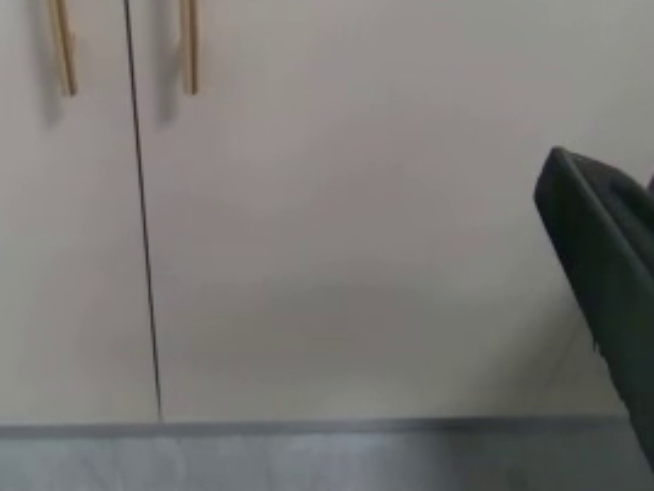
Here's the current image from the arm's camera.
The spot at (275, 18) — depth? (in centimetres)
Answer:
51.5 cm.
How far from the camera would you say the spot at (122, 309) is? (in centimetres)
Answer:
70.2 cm.
Determine whether the spot at (127, 292) is located at a distance greater than 100 cm from the camera.
Answer:
Nope.
In the actual world, the spot at (127, 292) is how far from the spot at (122, 309)? (in centimetres)
Answer:
2.4 cm.
Depth of the spot at (450, 356) from the viewer? (in centimetres)
Answer:
82.6 cm.
How far is the spot at (149, 35) away from the spot at (176, 419)? (in centimetres)
Answer:
46.7 cm.
Checking: how far is the spot at (450, 356) from the spot at (275, 18)? (in centimetres)
Answer:
43.1 cm.
